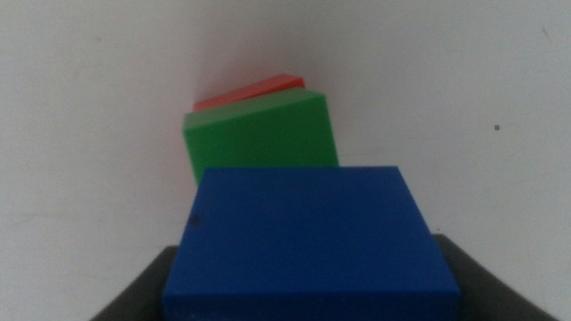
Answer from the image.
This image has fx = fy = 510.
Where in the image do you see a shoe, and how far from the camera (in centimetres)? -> not found
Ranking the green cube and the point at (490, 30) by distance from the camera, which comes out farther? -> the point at (490, 30)
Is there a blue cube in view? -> yes
